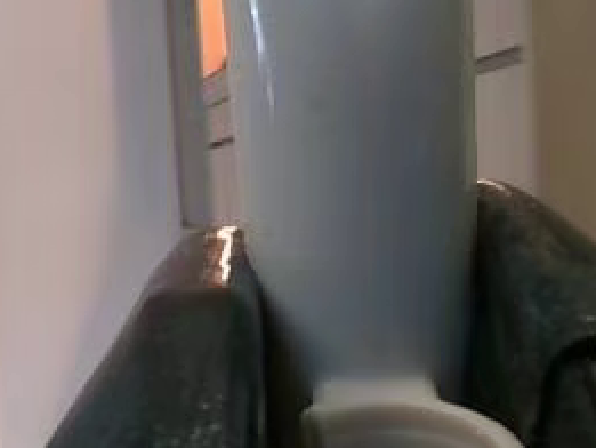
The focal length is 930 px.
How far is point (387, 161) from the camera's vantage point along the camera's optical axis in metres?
0.08

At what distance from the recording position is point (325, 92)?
7.5 centimetres

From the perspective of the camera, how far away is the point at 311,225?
78mm

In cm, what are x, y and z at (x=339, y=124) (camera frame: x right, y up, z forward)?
(0.3, 0.8, 7.6)

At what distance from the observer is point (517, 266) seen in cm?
7.6

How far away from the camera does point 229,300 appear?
7.3 centimetres

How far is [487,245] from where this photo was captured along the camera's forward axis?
8.1 cm

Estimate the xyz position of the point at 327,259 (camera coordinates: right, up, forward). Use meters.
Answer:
(0.002, -0.003, 0.078)

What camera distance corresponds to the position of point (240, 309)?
72 millimetres

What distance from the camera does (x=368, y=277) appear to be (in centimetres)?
7.7

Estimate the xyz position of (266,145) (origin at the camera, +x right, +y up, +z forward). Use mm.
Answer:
(-3, 7, 78)

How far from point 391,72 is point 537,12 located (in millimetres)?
854

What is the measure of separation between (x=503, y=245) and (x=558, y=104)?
0.83 meters

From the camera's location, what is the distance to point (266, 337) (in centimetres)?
8.1
